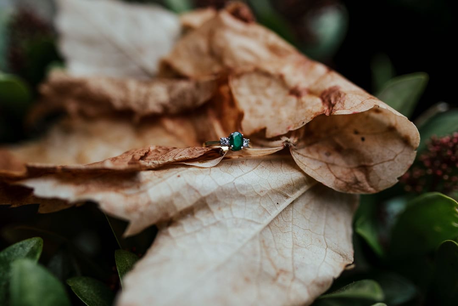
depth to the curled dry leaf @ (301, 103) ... 223 millimetres
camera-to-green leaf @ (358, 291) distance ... 180 millimetres
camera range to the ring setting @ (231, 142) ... 213 millimetres
